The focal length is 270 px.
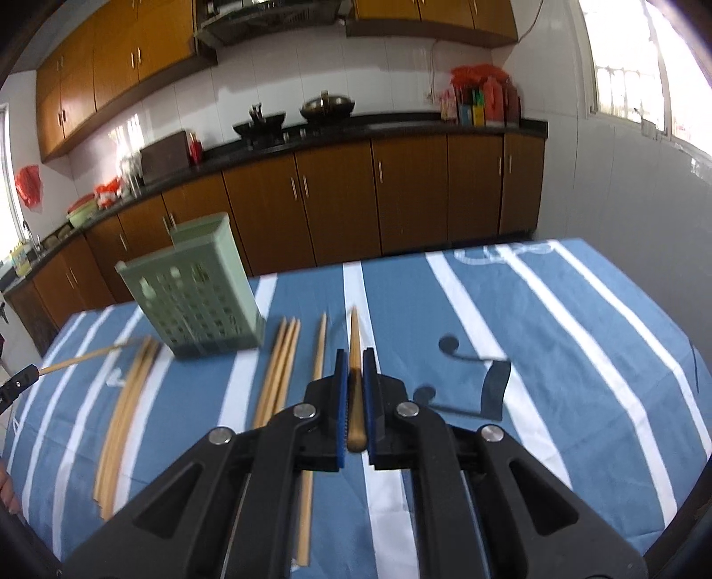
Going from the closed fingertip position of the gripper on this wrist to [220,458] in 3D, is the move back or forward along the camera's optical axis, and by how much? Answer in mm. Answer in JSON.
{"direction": "back", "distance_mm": 81}

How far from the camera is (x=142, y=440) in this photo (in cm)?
19.1

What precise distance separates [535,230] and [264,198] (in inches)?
71.07

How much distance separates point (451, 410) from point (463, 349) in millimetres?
76

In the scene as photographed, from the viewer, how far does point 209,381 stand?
26.0 centimetres

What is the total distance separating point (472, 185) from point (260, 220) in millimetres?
1193

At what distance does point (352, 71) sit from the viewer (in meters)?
1.393

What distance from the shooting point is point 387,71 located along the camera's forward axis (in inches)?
55.66

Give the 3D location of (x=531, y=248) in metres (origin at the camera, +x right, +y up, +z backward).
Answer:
(0.318, 0.076, -0.417)

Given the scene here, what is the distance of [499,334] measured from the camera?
0.895 ft

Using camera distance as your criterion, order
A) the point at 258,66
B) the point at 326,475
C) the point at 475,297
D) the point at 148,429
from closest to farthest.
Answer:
1. the point at 326,475
2. the point at 148,429
3. the point at 475,297
4. the point at 258,66

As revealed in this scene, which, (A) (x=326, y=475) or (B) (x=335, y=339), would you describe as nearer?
(A) (x=326, y=475)

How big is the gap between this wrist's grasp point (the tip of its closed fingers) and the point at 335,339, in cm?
17.2

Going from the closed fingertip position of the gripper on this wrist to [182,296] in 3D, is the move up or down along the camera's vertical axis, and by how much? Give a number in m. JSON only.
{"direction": "up", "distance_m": 0.030}

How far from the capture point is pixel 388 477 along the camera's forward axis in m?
0.170

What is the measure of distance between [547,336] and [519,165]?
5.161ft

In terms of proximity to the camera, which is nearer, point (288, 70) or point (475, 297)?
point (475, 297)

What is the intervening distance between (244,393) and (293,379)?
5.5 cm

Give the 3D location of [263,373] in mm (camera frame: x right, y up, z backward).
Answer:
(-96, -87, -268)

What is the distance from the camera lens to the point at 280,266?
1.515 m

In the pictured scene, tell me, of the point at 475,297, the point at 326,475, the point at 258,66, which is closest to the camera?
the point at 326,475

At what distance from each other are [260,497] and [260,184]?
1399 millimetres

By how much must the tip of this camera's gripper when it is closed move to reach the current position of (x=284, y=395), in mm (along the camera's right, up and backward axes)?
(-68, -62, -110)

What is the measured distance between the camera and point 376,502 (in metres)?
0.154

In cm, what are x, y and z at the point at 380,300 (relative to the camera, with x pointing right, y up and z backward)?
(3.3, -1.3, -34.7)

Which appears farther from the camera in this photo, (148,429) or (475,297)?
(475,297)

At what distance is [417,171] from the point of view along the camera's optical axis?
4.323 feet
